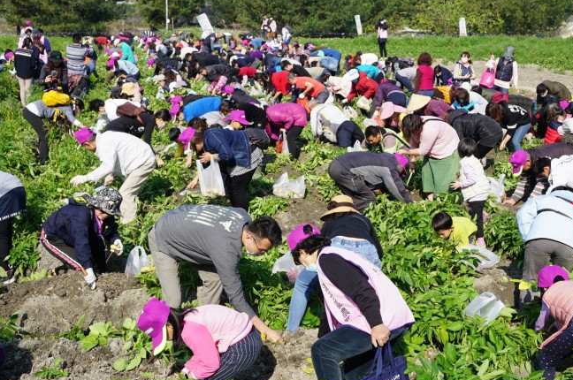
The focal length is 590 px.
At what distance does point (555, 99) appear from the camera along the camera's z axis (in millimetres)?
11271

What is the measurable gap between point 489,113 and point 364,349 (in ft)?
21.8

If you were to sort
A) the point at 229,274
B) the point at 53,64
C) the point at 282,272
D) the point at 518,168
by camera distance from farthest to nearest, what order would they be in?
the point at 53,64 → the point at 518,168 → the point at 282,272 → the point at 229,274

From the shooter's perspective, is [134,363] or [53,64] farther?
[53,64]

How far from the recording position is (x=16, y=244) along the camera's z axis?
701 centimetres

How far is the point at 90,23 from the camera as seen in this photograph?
42.3 meters

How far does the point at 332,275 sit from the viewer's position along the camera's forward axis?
12.6 feet

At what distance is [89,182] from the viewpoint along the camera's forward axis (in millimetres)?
8263

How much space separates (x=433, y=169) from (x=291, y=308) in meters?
3.60

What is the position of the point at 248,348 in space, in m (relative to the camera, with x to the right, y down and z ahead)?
(-0.27, 1.14, 4.29)

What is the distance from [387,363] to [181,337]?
140 centimetres

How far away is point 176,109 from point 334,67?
18.9 ft

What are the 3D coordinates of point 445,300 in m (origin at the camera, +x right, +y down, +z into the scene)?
(1.46, 1.01, 5.42)

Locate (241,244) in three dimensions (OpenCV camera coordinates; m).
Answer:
(-0.34, 0.42, 4.60)

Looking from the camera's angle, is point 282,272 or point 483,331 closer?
point 483,331

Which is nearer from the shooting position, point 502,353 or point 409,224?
point 502,353

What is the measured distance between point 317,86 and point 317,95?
0.18m

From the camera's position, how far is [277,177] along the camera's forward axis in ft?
31.6

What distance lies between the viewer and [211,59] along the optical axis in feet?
55.5

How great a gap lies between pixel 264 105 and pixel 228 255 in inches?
273

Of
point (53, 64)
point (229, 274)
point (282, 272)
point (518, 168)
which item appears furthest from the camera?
point (53, 64)

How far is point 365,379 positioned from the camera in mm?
3916

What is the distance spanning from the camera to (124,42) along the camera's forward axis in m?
18.4
